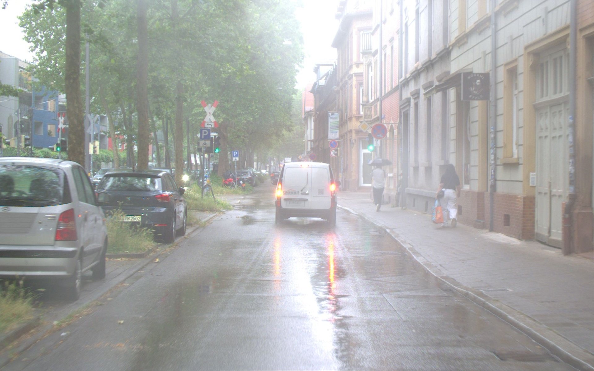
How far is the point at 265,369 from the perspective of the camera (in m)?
8.09

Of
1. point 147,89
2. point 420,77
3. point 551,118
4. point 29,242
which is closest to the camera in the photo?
point 29,242

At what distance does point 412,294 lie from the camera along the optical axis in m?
13.2

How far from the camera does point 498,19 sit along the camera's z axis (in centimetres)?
2363

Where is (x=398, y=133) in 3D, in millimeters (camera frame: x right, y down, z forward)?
(4438, -2088, 45655)

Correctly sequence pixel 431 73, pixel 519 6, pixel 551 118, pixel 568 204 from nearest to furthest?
pixel 568 204, pixel 551 118, pixel 519 6, pixel 431 73

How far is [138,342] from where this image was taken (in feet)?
30.3

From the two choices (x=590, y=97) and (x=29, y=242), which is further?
(x=590, y=97)

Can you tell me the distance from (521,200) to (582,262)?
5.38 m

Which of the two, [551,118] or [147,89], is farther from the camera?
[147,89]

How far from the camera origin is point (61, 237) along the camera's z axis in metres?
11.2

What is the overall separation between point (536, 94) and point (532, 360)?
12279 mm

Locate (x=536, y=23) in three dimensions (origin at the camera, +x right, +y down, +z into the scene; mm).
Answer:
(4598, -2997, 20141)

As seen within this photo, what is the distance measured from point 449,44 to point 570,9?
44.6ft

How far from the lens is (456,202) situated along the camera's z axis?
26228 millimetres

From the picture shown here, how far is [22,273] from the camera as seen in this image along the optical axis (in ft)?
36.9

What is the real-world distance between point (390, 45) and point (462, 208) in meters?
23.6

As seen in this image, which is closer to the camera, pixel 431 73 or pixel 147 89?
pixel 147 89

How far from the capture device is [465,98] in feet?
93.1

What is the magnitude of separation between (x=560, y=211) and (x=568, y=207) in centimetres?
51

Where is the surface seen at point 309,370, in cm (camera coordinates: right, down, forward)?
(11, 142, 802)

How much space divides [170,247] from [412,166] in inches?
861

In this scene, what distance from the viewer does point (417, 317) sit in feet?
36.8
